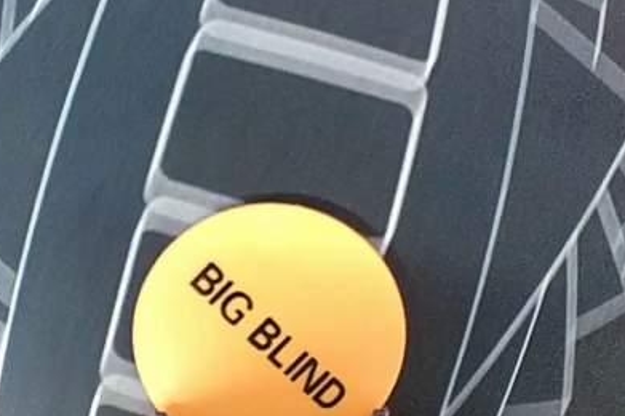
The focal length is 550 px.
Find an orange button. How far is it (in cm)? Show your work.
Position in the image: (270, 328)
Opposite edges: (133, 334), (405, 334)
Span in the image = 405 - 133 = 272 px
Real span ≈ 4.8 cm
Distance from the camera = focal length · real span / span in the image = 550 · 4.8 / 272 = 9.7 cm
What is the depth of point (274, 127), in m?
0.102
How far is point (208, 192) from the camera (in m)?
0.100
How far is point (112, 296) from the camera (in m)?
0.098
